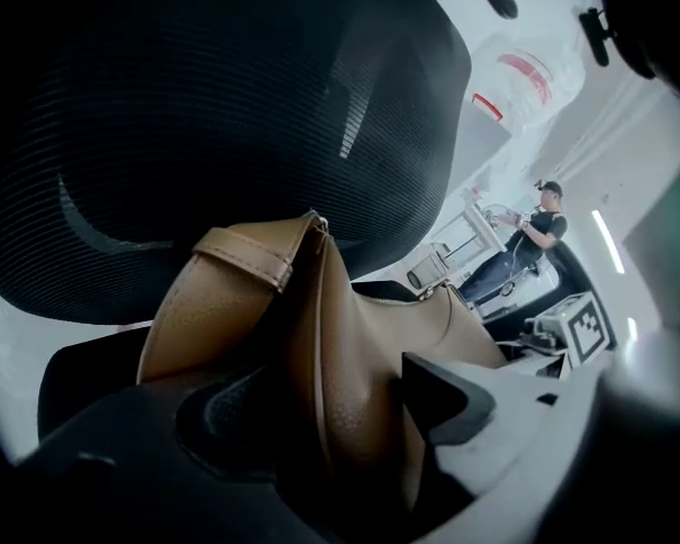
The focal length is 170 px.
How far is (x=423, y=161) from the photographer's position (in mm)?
174

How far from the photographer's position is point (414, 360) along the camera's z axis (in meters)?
0.073

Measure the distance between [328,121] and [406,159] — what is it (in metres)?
0.105

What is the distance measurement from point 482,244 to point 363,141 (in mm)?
1678

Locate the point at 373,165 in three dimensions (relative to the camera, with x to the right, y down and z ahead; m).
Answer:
(0.031, -0.100, 0.142)

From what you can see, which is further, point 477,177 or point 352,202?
point 477,177

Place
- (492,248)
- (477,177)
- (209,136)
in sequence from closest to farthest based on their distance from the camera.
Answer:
1. (209,136)
2. (477,177)
3. (492,248)

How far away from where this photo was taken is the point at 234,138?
0.070 meters

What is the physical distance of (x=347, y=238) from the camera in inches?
7.30

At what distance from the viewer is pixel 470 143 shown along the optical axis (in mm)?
297

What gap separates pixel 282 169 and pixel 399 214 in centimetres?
15.6

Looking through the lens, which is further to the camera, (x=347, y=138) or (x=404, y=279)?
(x=404, y=279)

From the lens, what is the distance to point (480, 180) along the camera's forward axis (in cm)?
35.8

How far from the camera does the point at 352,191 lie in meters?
0.145

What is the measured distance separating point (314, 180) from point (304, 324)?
0.102 metres

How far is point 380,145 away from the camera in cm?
13.3

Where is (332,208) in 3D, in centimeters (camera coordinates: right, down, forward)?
(-0.7, -5.6, 14.3)

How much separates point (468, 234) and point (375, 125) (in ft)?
10.746

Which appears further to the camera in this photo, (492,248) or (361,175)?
(492,248)

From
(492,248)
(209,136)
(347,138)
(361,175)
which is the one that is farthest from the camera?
(492,248)

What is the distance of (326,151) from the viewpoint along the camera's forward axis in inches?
4.26

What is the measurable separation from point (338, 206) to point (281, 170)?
0.061 m

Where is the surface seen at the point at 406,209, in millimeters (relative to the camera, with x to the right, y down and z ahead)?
(87, -82, 205)
